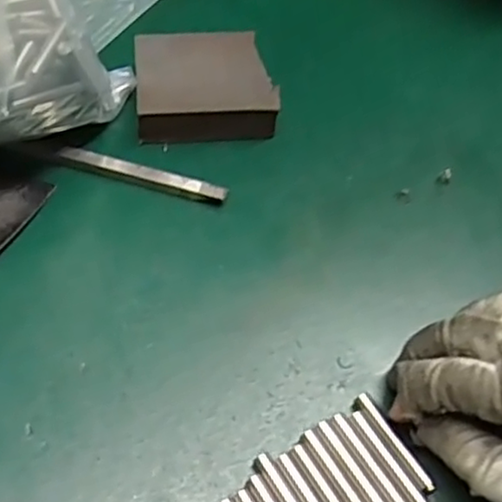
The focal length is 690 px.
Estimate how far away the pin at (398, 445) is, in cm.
30.3
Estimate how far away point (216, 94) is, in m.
0.404
